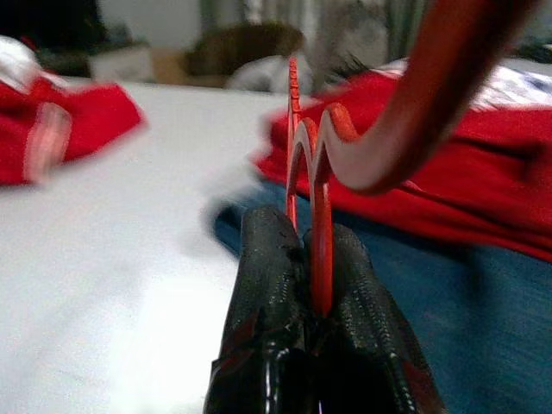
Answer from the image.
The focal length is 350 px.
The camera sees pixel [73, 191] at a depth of 390 millimetres.
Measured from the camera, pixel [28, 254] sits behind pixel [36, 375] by 92 millimetres.
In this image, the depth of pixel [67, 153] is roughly 425 millimetres.
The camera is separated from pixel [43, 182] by 398 millimetres.
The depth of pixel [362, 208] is 270 millimetres.
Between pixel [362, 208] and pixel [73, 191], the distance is 316 millimetres.
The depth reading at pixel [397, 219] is 251 millimetres.
